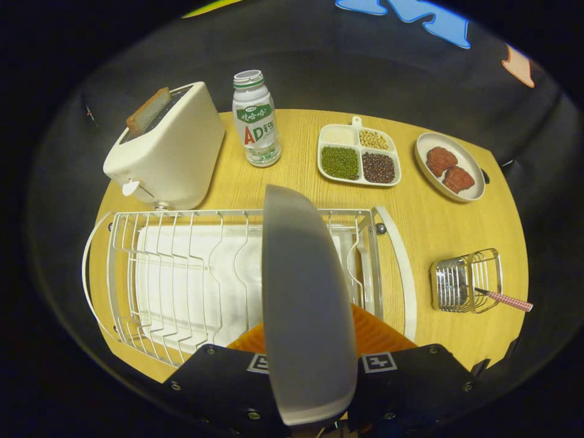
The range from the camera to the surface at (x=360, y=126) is 14.6 inches.
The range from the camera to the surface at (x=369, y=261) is 10.2 inches.
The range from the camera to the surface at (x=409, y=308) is 5.0 inches.
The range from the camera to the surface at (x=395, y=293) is 9.7 inches.
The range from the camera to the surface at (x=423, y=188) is 12.9 inches.
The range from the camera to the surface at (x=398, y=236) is 6.5 inches.
